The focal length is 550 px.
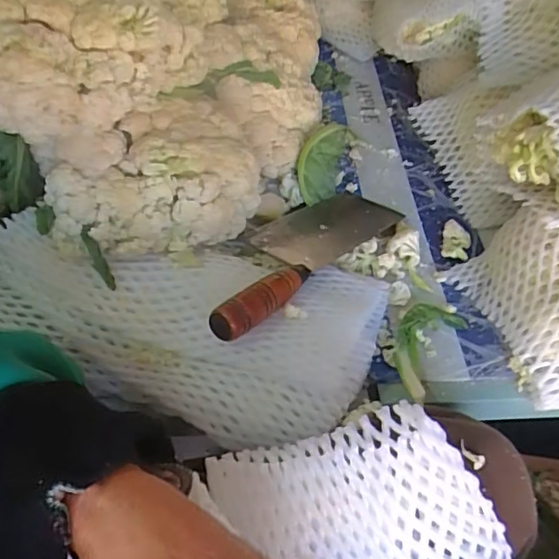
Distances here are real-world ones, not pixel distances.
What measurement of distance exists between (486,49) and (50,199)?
0.466 metres

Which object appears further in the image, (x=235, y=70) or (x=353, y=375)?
(x=235, y=70)

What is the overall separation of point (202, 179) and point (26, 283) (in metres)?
0.155

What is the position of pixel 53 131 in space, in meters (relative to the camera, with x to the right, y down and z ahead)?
(-0.151, -0.099, 0.369)

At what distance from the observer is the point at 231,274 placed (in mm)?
457

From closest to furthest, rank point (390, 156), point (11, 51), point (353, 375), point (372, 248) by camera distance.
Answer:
1. point (11, 51)
2. point (353, 375)
3. point (372, 248)
4. point (390, 156)

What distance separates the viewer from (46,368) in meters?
0.253

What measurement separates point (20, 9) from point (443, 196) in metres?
0.460

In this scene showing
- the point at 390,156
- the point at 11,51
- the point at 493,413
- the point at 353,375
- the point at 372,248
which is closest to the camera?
the point at 11,51

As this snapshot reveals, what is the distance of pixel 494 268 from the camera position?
51.9 centimetres

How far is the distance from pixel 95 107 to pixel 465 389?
1.205 ft

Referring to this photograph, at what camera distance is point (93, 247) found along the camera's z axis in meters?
0.426

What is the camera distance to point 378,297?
493mm

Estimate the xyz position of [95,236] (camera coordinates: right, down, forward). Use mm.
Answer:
(-140, -33, 425)

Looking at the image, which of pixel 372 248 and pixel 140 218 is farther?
pixel 372 248

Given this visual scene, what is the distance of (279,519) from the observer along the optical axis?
0.310m

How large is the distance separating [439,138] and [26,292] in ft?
1.564

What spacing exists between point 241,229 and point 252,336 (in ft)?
0.413

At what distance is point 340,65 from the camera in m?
0.814

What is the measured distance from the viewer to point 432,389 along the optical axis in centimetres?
46.9

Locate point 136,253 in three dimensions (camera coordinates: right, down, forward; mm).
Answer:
(-116, -21, 450)

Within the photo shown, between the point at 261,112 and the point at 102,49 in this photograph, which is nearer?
the point at 102,49

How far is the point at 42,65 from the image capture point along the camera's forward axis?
35.9 cm
